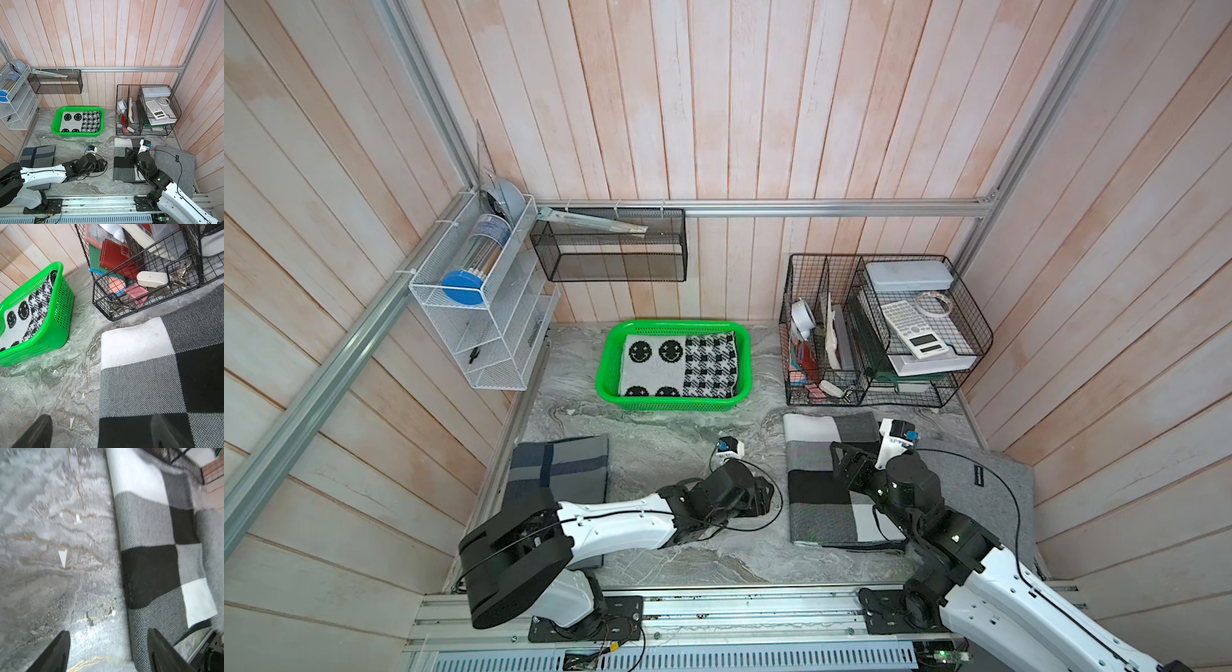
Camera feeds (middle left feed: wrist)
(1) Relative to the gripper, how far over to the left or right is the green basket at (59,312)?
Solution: Left by 12.0cm
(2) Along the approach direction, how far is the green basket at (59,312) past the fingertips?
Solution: 31.6cm
